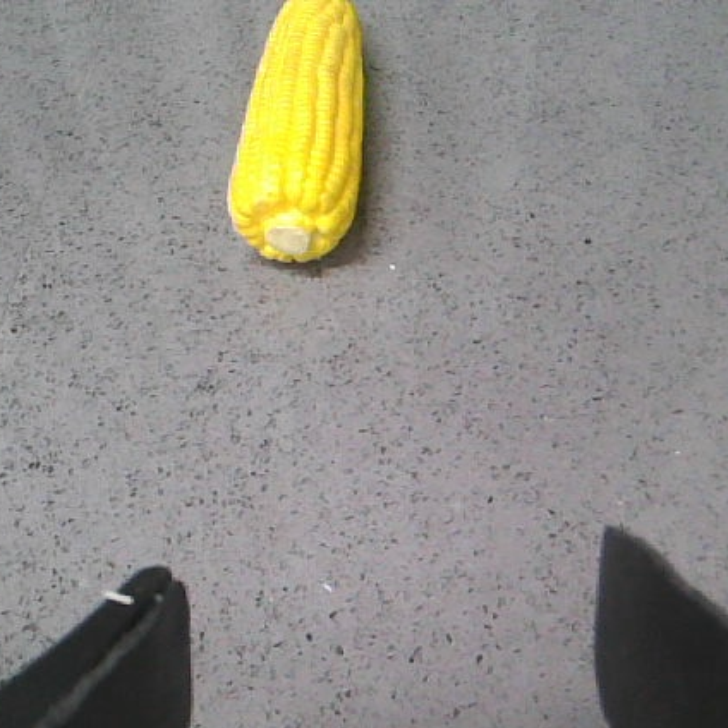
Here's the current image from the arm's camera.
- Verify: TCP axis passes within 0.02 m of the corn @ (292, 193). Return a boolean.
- false
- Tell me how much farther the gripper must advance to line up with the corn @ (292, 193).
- 229 mm
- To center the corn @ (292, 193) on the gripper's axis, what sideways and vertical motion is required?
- left 38 mm, up 29 mm
